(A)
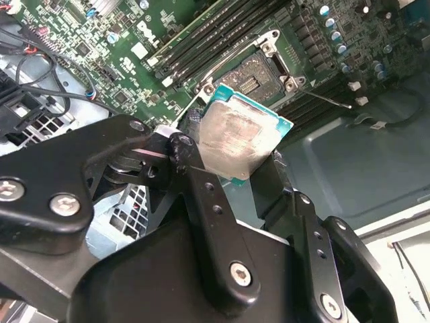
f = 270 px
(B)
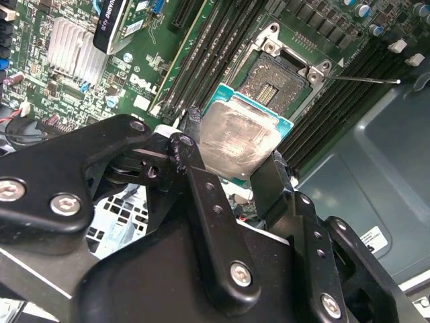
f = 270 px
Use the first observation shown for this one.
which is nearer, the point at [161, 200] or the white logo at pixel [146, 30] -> point at [161, 200]
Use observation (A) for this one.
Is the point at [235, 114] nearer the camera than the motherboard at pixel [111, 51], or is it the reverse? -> point at [235, 114]
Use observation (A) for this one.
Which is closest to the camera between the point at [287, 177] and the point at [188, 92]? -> point at [287, 177]
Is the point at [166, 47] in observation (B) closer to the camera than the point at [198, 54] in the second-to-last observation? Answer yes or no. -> Yes.
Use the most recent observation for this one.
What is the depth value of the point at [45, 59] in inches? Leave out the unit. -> 9.1
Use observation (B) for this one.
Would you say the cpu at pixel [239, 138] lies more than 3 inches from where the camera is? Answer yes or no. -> Yes.
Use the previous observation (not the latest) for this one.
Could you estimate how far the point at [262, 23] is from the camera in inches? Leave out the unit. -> 9.7
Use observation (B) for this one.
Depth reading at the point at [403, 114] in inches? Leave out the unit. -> 8.6
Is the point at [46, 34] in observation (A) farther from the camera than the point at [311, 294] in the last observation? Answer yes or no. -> Yes.
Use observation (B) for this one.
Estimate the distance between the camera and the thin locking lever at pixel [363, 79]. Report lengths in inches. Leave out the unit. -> 8.8
